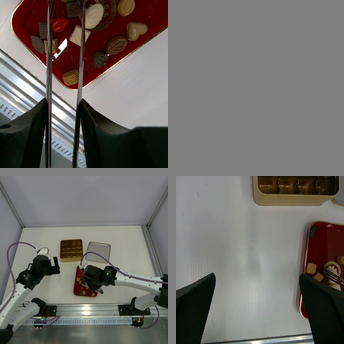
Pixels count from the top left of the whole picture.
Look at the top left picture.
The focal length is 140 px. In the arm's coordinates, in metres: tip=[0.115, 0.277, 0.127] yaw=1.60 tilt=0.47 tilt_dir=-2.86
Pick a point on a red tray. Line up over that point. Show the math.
Red tray: pixel (160, 12)
Where the gripper would land: (71, 71)
Offset right in the picture ≈ 0.127 m
Offset up in the picture ≈ 0.092 m
Picture right, in the arm's axes = (cos(yaw), sin(yaw)) = (cos(1.60), sin(1.60)) = (-0.029, 1.000)
Picture up, in the arm's axes = (-sin(yaw), cos(yaw)) = (-1.000, -0.029)
Move = offset right · picture right + offset up · picture up = 0.127 · (-0.029, 1.000) + 0.092 · (-1.000, -0.029) = (-0.096, 0.124) m
Goal = tip + move = (0.115, 0.277) + (-0.096, 0.124) = (0.019, 0.401) m
Distance to move = √((-0.096)² + 0.124²) = 0.157 m
Already lined up (within 0.02 m)? 0.157 ≥ 0.02, so no
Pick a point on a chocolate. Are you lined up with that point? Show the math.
Chocolate: pixel (79, 35)
Where the gripper would land: (71, 71)
Offset right in the picture ≈ 0.011 m
Offset up in the picture ≈ 0.061 m
Picture right, in the arm's axes = (cos(yaw), sin(yaw)) = (cos(1.60), sin(1.60)) = (-0.029, 1.000)
Picture up, in the arm's axes = (-sin(yaw), cos(yaw)) = (-1.000, -0.029)
Move = offset right · picture right + offset up · picture up = 0.011 · (-0.029, 1.000) + 0.061 · (-1.000, -0.029) = (-0.061, 0.009) m
Goal = tip + move = (0.115, 0.277) + (-0.061, 0.009) = (0.054, 0.286) m
Distance to move = √((-0.061)² + 0.009²) = 0.062 m
Lined up (within 0.02 m)? 0.062 ≥ 0.02, so no
